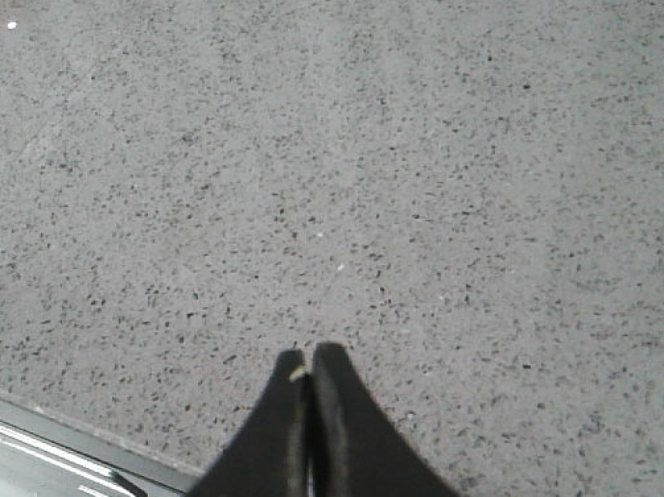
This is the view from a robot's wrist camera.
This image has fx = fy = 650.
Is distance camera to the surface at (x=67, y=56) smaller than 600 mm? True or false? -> true
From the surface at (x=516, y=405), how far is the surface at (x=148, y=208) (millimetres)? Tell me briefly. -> The straight-line distance between the surface at (x=516, y=405) and the surface at (x=148, y=208) is 181 mm.
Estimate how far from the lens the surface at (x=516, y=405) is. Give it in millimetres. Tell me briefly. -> The camera is separated from the surface at (x=516, y=405) by 231 mm.
